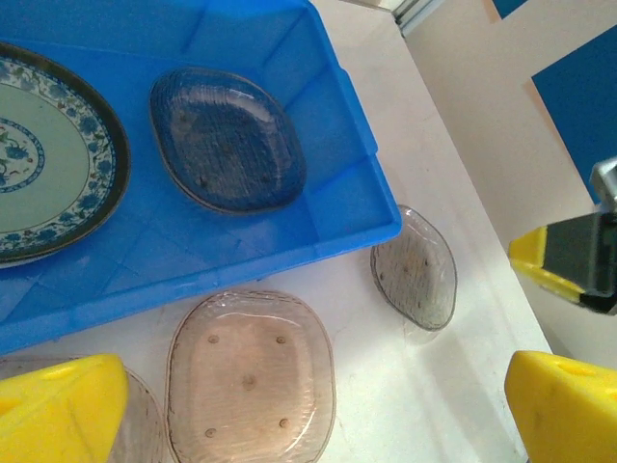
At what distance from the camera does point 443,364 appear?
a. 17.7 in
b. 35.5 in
a
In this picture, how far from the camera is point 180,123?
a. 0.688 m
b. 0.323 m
b
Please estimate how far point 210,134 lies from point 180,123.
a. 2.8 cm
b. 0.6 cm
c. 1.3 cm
a
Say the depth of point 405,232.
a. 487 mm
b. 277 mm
a
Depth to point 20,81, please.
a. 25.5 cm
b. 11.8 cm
a
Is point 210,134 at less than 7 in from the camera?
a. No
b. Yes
a
